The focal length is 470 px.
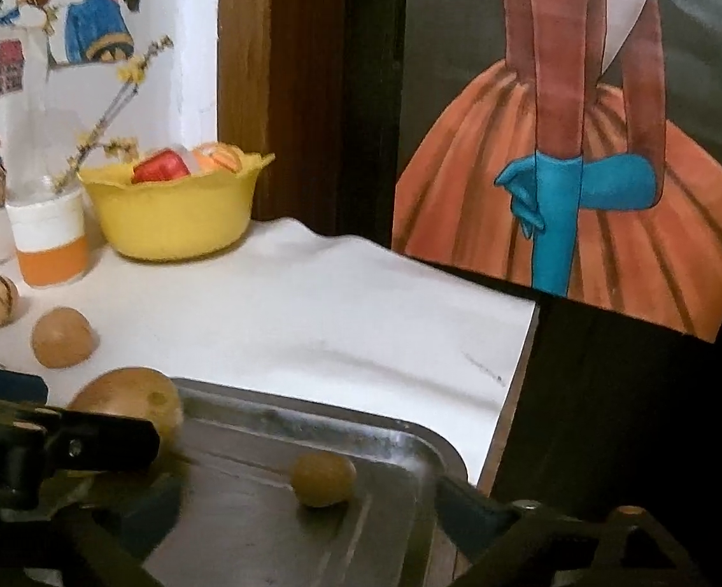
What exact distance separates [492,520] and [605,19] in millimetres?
729

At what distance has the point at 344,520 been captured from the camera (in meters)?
0.198

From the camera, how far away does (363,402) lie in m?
0.288

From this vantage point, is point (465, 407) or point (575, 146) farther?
point (575, 146)

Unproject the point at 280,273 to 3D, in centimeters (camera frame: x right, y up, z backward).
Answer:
(-8.0, 2.1, -47.3)

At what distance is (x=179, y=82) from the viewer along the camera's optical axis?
58.8 centimetres

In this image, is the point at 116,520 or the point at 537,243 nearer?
the point at 116,520

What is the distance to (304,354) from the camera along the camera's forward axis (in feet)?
1.109

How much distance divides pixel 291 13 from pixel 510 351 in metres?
0.502

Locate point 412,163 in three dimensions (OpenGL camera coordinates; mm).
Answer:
(85, 210, -745)

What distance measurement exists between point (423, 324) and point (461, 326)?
3.4 cm

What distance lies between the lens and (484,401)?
0.299m

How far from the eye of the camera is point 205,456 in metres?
0.230

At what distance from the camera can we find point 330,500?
19.8cm

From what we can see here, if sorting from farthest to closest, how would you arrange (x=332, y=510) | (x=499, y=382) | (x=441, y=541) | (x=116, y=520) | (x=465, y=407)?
1. (x=499, y=382)
2. (x=465, y=407)
3. (x=332, y=510)
4. (x=441, y=541)
5. (x=116, y=520)

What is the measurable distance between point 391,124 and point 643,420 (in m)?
0.671

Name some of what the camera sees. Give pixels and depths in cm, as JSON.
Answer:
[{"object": "small yellow ball", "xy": [323, 478], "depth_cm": 19.9}]

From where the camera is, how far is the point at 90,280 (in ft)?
1.430
